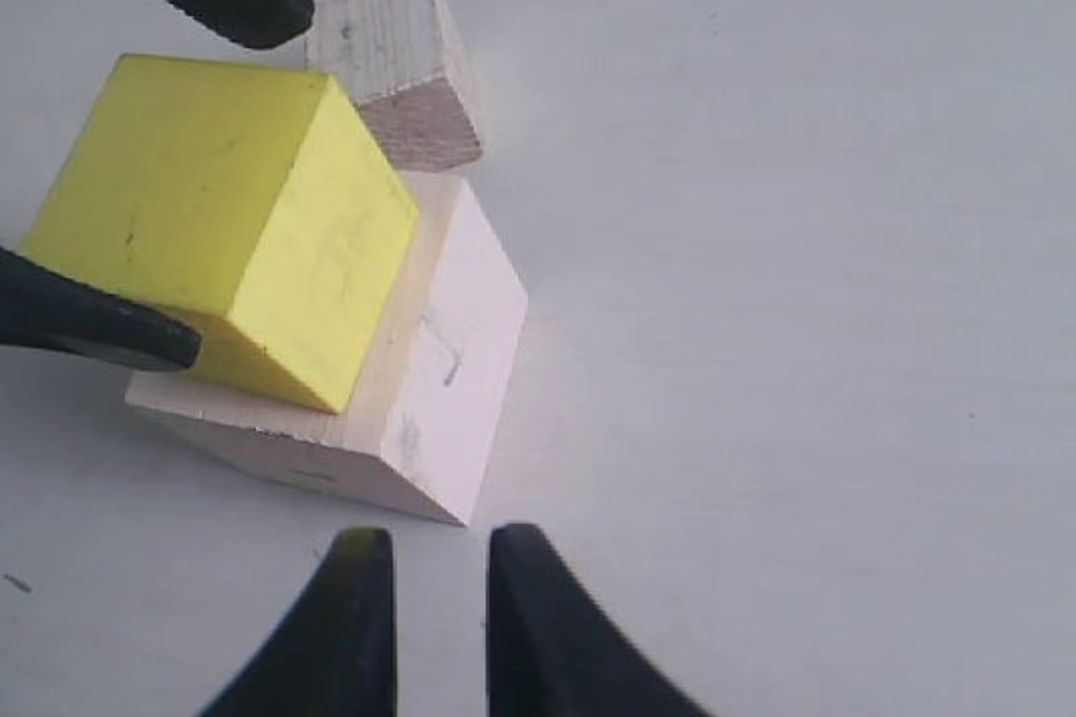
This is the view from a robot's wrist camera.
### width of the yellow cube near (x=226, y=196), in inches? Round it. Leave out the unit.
3

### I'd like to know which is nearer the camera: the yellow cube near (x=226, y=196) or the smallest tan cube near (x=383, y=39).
yellow cube

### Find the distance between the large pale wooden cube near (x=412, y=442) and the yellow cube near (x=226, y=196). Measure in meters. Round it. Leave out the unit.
0.09

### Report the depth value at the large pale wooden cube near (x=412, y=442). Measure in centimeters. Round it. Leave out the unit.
26

